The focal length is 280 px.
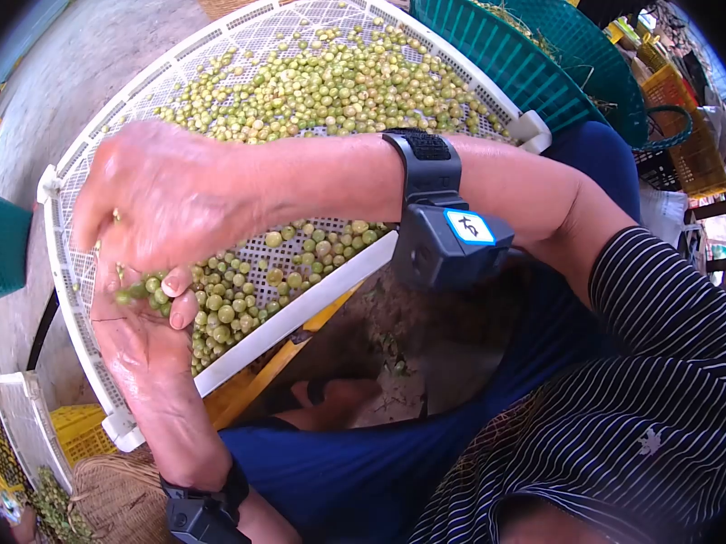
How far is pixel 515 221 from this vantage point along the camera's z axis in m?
0.162

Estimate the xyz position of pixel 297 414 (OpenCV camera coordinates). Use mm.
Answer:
(-95, 206, 360)

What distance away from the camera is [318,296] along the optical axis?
0.288 metres

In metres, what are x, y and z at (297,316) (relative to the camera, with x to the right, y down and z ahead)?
(-0.068, 0.046, 0.283)

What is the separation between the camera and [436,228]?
0.107 metres

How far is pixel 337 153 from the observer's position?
118 millimetres

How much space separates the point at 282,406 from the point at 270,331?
1.349 ft

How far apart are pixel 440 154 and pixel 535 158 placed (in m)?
0.080

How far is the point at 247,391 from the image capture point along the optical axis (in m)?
0.319

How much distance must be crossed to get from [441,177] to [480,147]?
0.141 feet

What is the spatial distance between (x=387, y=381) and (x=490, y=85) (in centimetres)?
64.7

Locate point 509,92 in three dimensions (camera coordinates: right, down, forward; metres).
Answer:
(0.240, -0.298, 0.343)

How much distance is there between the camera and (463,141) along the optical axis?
0.150 m

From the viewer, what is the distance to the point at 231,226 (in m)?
0.113

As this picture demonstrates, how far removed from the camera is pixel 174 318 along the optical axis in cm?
16.7

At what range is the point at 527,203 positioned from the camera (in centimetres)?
15.4
